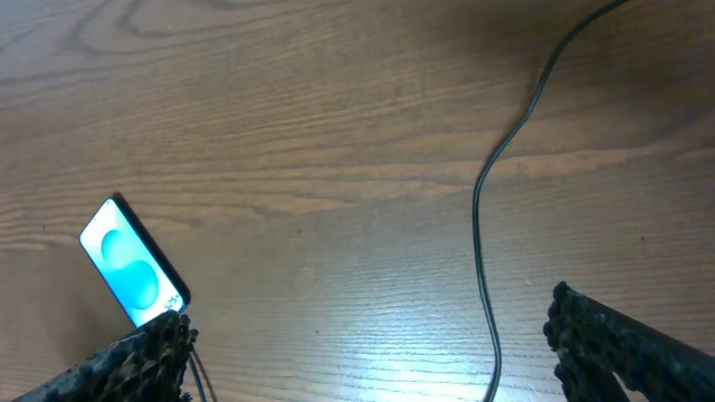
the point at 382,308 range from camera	31.8 cm
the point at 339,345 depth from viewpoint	32.9 cm
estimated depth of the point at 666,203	25.9 cm
